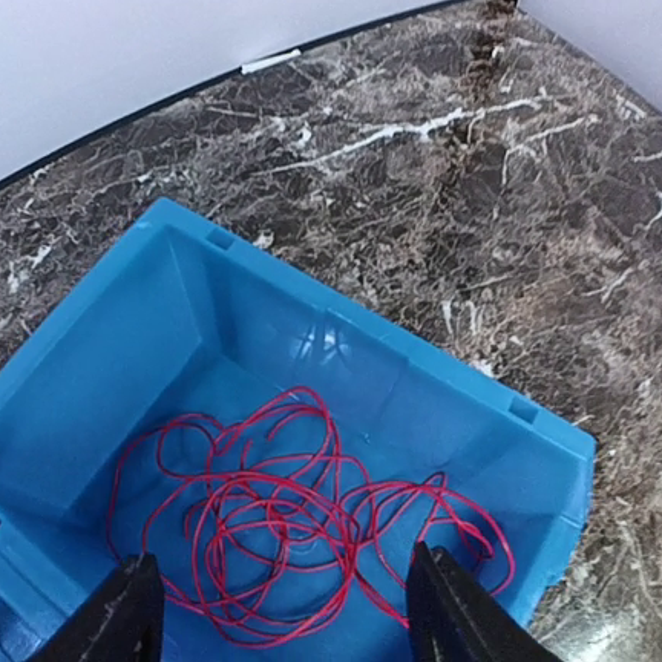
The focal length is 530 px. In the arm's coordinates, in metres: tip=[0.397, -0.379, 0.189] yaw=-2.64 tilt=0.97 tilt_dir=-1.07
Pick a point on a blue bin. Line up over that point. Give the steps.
Blue bin: pixel (163, 313)
Going straight down, the gripper lands at: (283, 586)
Gap right in the image ≈ -0.057 m
Gap up in the image ≈ 0.123 m
Image right, in the arm's axes = (cos(yaw), sin(yaw)) = (cos(-2.64), sin(-2.64)) = (-0.877, -0.481)
Image up, in the arm's axes = (-sin(yaw), cos(yaw)) = (0.481, -0.877)
Move = gap right × image right + gap up × image up = -0.057 × (-0.877, -0.481) + 0.123 × (0.481, -0.877) = (0.109, -0.080) m
Goal = tip + move = (0.397, -0.379) + (0.109, -0.080) = (0.506, -0.459) m
Length of the move = √(0.109² + (-0.080)²) = 0.135 m
Lined up already (within 0.02 m)? 0.135 ≥ 0.02, so no
